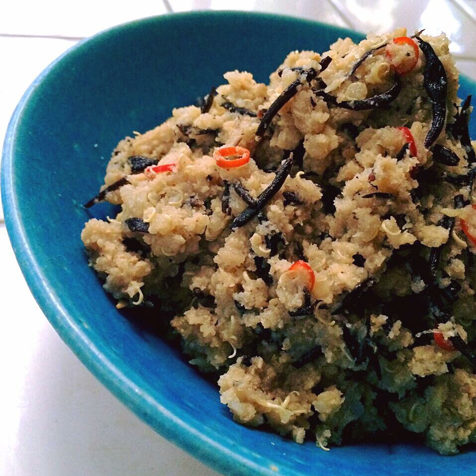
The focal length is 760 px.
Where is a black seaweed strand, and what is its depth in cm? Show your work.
Pixel: (434, 90)
Edge pixels: (429, 43), (437, 138)
Apparent span = √((437 − 429)² + (138 − 43)²) = 95 px
True span ≈ 2.2 cm
Distance = focal length × true span ÷ apparent span = 760 × 2.2 ÷ 95 = 17.6 cm
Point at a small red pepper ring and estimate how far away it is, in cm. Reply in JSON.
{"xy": [406, 63], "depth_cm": 17.8}
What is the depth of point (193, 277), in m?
0.185
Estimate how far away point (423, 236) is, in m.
0.173
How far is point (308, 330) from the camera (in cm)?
17.1
